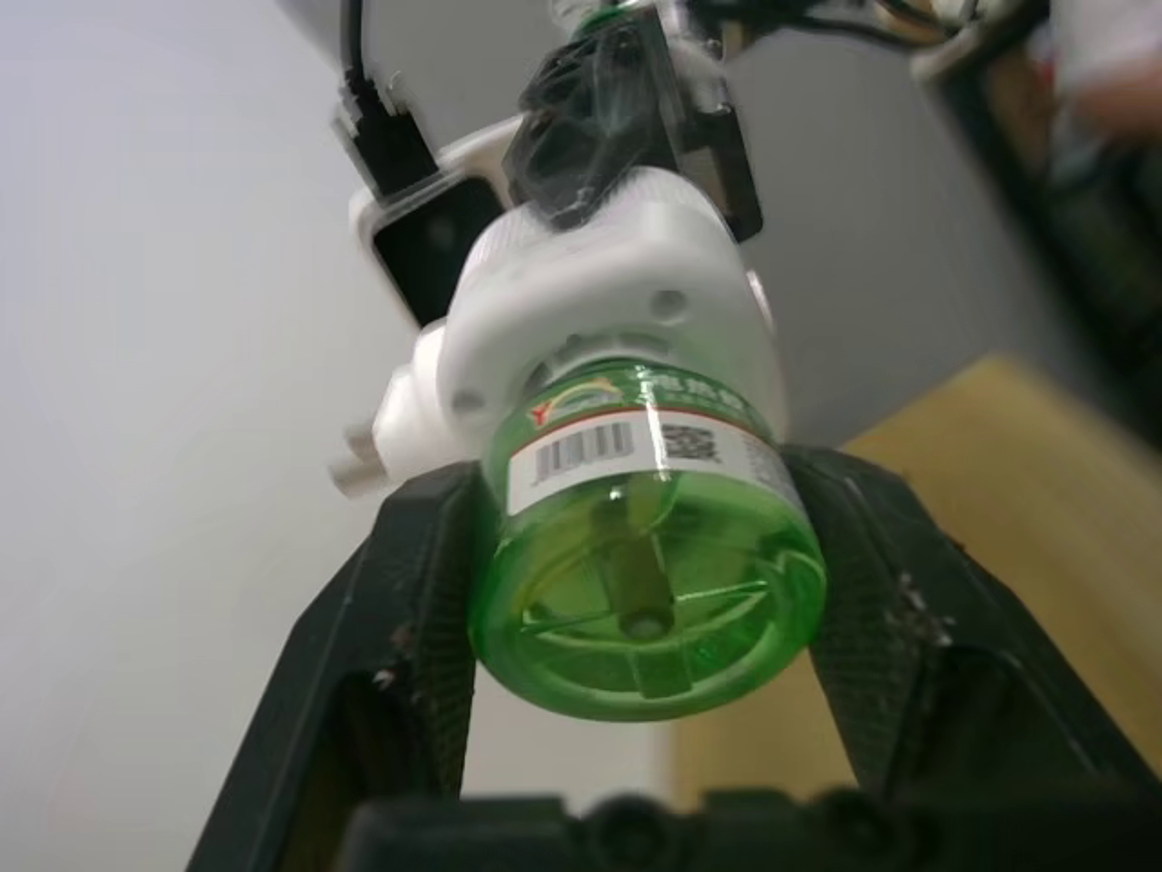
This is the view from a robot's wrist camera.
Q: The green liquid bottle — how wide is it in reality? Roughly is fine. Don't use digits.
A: Four centimetres.
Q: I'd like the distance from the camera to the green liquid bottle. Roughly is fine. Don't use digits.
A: Eight centimetres.
